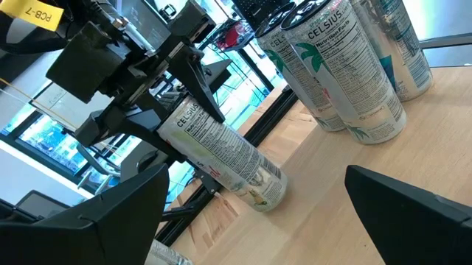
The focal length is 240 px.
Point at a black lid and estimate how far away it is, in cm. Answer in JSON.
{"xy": [261, 30], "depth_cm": 26.1}
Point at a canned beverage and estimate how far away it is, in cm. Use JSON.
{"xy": [325, 34], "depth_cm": 18.7}
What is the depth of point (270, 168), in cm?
27.9
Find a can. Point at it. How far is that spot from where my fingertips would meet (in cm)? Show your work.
Where the fingertips would meet: pixel (264, 173), depth ≈ 10.9 cm
Can: pixel (214, 146), depth ≈ 24.3 cm
Ahead = object depth - fingertip depth = 24.3 - 10.9 = 13.4 cm
Right of the fingertips ≈ -3.8 cm
Down from the fingertips ≈ -0.4 cm
Distance = √(ahead² + right² + down²) = √(13.4² + (-3.8)² + (-0.4)²) = 13.9 cm
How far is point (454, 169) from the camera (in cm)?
19.0
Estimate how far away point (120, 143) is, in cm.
302.6
